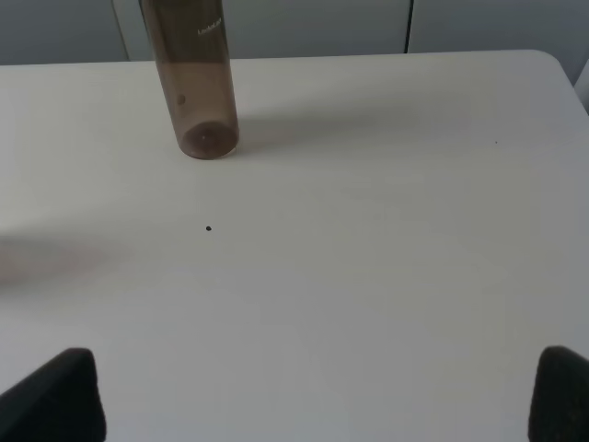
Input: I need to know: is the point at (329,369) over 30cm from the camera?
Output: Yes.
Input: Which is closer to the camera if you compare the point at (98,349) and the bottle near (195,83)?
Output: The point at (98,349).
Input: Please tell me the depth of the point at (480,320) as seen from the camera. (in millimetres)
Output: 424mm.
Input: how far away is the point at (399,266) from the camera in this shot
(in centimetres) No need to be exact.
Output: 46cm.
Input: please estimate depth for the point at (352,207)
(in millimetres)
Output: 510mm.
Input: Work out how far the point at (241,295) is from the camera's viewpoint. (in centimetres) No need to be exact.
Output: 44cm.
